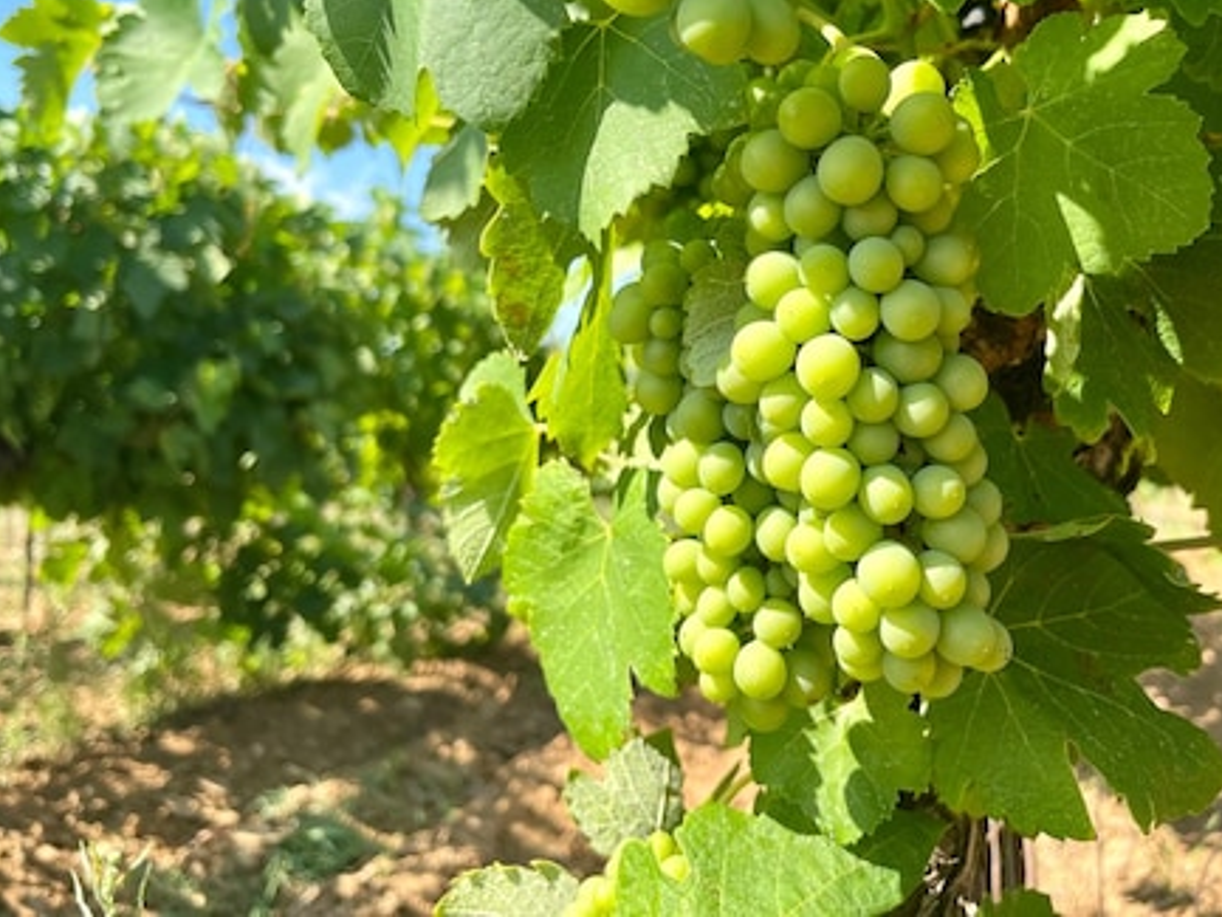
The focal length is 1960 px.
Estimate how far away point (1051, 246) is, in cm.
53.2
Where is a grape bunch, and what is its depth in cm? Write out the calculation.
Pixel: (828, 402)
Edges: (817, 701), (839, 52)
Size in pixels = sqrt((839 - 817)^2 + (701 - 52)^2) = 649 px
Real size: about 16.9 cm
Distance from the camera = focal length * real size / size in pixels = 1960 * 16.9 / 649 = 51.0 cm
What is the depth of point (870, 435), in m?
0.51
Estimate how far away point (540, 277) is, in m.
0.63
